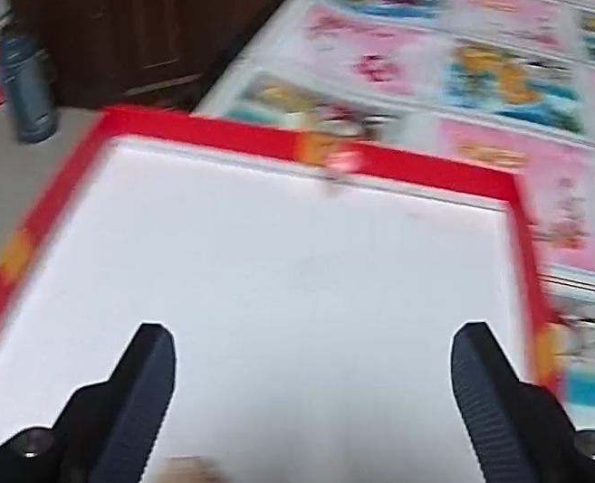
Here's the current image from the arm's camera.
The z-distance from the camera to the dark flask at pixel (32, 88) is 145.2 centimeters.
The z-distance from the camera to the red-rimmed white tray at pixel (517, 232) is 30.1 centimeters.
The z-distance from the camera to the point at (568, 392) is 24.7 centimeters.
The z-distance from the camera to the point at (188, 127) is 33.3 centimeters.
The z-distance from the camera to the point at (584, 308) is 28.2 centimeters.
